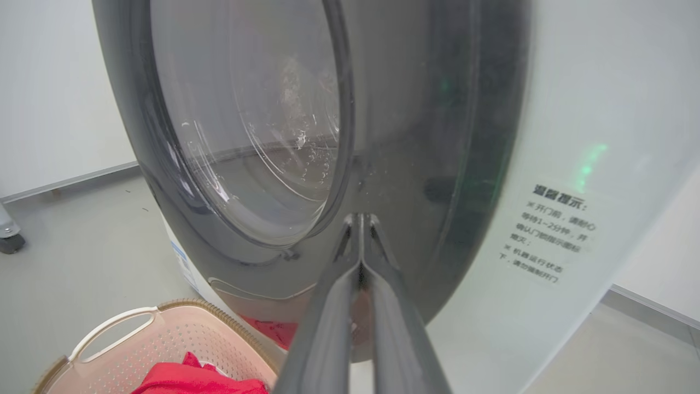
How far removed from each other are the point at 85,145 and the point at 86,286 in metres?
0.414

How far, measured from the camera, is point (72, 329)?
0.485m

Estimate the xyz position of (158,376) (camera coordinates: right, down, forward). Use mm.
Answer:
(-244, 204, 335)

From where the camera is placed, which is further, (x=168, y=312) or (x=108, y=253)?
(x=108, y=253)

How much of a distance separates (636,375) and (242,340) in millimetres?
697

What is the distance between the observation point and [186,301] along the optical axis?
36.5 centimetres

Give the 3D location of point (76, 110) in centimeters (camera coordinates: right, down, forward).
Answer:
(-72.7, -28.7, 68.4)

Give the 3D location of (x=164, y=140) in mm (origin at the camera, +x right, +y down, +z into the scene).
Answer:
(-209, -88, 300)

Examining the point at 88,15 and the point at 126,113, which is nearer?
the point at 126,113

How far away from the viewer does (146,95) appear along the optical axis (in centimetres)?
28.3

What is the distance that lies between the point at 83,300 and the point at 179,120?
53.6 centimetres

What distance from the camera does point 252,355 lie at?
0.342m

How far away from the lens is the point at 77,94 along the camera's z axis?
67.4 cm

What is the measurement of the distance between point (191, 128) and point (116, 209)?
0.775 metres

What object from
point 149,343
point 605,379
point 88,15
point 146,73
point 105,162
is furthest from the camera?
point 105,162

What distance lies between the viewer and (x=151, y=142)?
0.991 ft

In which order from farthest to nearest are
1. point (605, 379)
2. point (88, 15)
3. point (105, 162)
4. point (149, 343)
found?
point (105, 162) > point (88, 15) > point (605, 379) > point (149, 343)

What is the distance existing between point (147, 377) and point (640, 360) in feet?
2.783

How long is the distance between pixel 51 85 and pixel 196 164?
27.85 inches

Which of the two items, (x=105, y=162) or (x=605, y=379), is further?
(x=105, y=162)

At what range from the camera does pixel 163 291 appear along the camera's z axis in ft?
1.939

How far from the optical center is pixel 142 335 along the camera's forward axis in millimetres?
350

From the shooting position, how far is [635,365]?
477 millimetres
